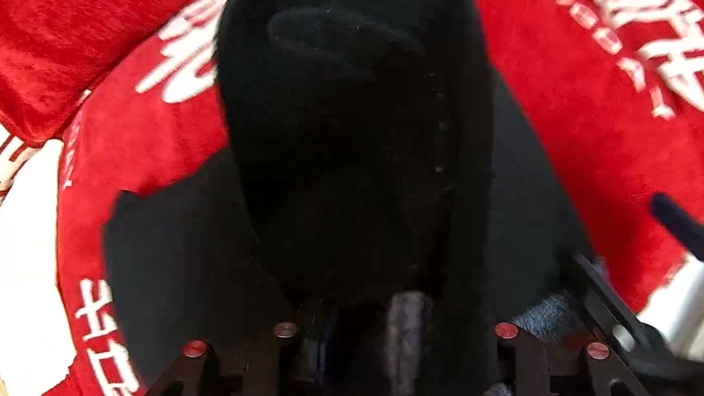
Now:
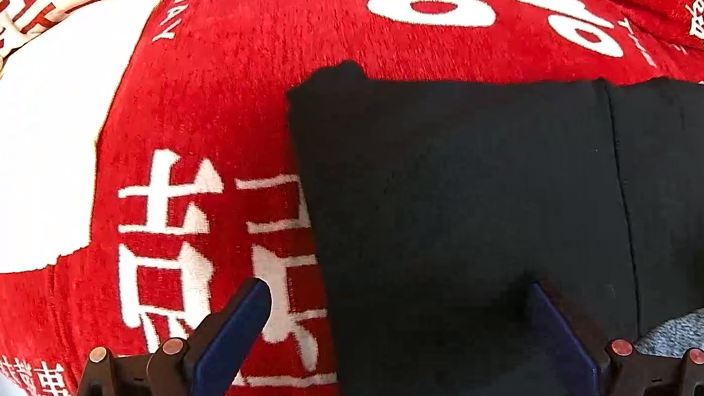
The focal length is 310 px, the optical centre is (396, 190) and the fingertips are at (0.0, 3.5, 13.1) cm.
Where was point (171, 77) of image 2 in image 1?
[75, 222]
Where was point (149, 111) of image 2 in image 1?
[71, 253]
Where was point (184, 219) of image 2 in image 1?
[105, 323]
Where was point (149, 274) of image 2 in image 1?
[105, 363]
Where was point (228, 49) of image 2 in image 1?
[96, 186]
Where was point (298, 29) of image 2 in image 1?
[126, 148]
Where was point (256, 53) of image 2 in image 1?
[108, 183]
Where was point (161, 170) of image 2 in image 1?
[87, 294]
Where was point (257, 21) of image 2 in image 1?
[106, 152]
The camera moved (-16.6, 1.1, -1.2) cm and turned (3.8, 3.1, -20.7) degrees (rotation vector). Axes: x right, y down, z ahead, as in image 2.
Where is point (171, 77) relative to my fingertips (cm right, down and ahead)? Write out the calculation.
In image 1: (75, 222)
Lens distortion: too large to triangulate
Depth ≈ 19.0 cm
Right of the camera ≈ -18.3 cm
Down from the camera ≈ -9.1 cm
From the fingertips = (right, down, depth) − fingertips = (-18.3, -9.1, 19.0) − (0.0, 3.5, 13.1) = (-18.3, -12.6, 5.9) cm
If I closed now, would that point be between the fingertips? no
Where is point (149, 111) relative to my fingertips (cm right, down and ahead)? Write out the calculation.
In image 1: (71, 253)
Lens distortion: too large to triangulate
Depth ≈ 17.6 cm
Right of the camera ≈ -19.0 cm
Down from the camera ≈ -6.0 cm
From the fingertips = (right, down, depth) − fingertips = (-19.0, -6.0, 17.6) − (0.0, 3.5, 13.1) = (-19.0, -9.5, 4.5) cm
If I closed now, would that point be between the fingertips? no
